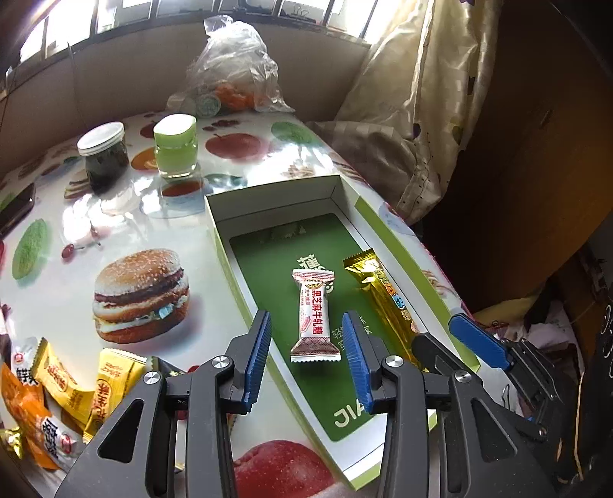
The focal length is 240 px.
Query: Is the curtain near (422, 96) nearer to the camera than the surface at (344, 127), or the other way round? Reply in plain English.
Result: the curtain near (422, 96)
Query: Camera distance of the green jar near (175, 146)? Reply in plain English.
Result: Roughly 21.0 centimetres.
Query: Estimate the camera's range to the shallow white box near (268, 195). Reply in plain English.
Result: Approximately 21.8 centimetres.
